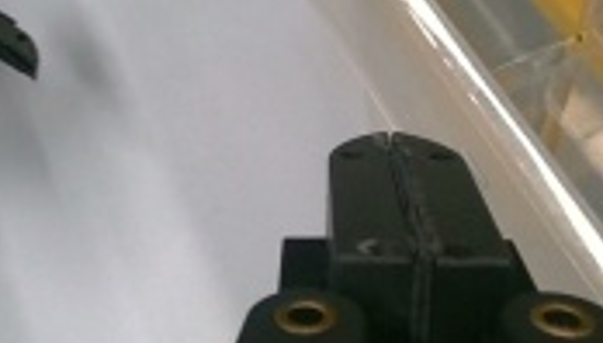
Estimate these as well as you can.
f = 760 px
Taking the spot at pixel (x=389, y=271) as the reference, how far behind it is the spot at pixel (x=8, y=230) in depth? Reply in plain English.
About 255 mm further away.
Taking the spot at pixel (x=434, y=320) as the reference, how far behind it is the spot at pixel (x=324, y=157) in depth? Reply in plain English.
About 253 mm further away.
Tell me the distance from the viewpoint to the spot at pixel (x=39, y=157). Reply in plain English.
Roughly 348 mm.
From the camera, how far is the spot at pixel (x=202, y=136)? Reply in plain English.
About 343 mm.
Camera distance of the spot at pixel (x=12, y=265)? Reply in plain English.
The camera is 324 mm from the spot at pixel (x=12, y=265).
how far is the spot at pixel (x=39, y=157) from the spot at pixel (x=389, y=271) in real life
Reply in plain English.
Best guess: 300 mm.
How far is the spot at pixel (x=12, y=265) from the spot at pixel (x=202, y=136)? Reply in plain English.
Around 98 mm, point to point.
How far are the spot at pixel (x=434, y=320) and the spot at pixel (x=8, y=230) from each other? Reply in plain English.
Around 292 mm.
